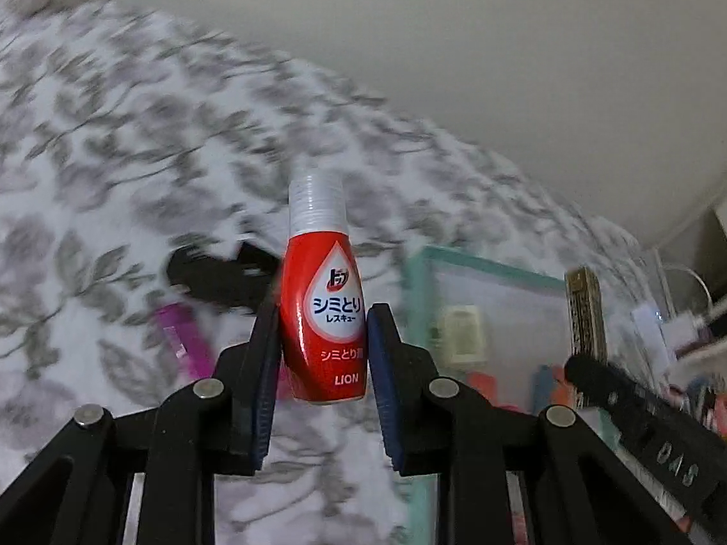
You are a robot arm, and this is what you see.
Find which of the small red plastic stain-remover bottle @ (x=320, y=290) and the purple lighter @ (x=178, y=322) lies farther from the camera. the purple lighter
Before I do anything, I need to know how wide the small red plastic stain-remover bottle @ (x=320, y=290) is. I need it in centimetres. about 2.4 centimetres
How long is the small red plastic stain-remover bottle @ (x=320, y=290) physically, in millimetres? about 72 millimetres
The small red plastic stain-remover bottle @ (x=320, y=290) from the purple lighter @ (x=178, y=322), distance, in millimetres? about 168 millimetres
